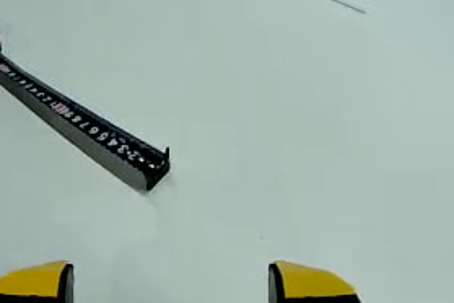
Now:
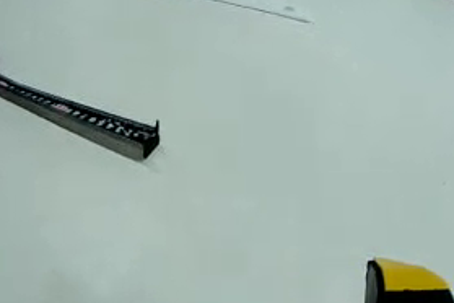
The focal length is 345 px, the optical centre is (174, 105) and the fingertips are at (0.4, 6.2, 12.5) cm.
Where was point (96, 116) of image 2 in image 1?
[99, 127]
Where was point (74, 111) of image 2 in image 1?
[74, 116]
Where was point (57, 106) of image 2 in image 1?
[58, 106]
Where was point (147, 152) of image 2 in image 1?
[152, 183]
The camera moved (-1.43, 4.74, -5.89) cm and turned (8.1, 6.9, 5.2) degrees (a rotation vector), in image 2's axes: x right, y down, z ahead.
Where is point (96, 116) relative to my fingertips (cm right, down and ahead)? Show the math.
Same point in image 1: (99, 127)
Lens distortion: small
With the camera's turn undone = (99, 127) rotated by (-8.1, -6.9, -5.2) degrees = (57, 188)
Parallax in y = 188 − 116 = 72 px
Pixels from centre = 188 − 105 = 83 px
Depth = (focal length × move down − pixels from centre × move ahead) ÷ parallax = (345 × 4.74 − 83 × (-5.89)) ÷ 72 = (1635.3 − (-488.87)) ÷ 72 = 2124.17 ÷ 72 = 29.5 cm
Right of the camera = (x − centre x) × depth ÷ focal length = (96 − 174) × 29.5 ÷ 345 = -6.7 cm
Down from the camera = (y − centre y) × depth ÷ focal length = (116 − 105) × 29.5 ÷ 345 = 0.9 cm
From the fingertips = (right, down, depth) − fingertips = (-6.7, 0.9, 29.5) − (0.4, 6.2, 12.5) = (-7.1, -5.3, 17.0) cm
Is that point where the fingertips would close? no
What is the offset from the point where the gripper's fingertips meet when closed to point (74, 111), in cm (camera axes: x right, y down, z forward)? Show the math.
Same point in image 1: (74, 116)
Lens distortion: small
With the camera's turn undone = (74, 116) rotated by (-8.1, -6.9, -5.2) degrees = (29, 179)
Parallax in y = 179 − 111 = 68 px
Pixels from centre = 179 − 105 = 74 px
Depth = (focal length × move down − pixels from centre × move ahead) ÷ parallax = (345 × 4.74 − 74 × (-5.89)) ÷ 68 = (1635.3 − (-435.86)) ÷ 68 = 2071.16 ÷ 68 = 30.5 cm
Right of the camera ≈ -9.2 cm
Down from the camera ≈ 0.6 cm
From the fingertips = (right, down, depth) − fingertips = (-9.2, 0.6, 30.5) − (0.4, 6.2, 12.5) = (-9.6, -5.6, 18.0) cm
Is that point where the fingertips would close? no
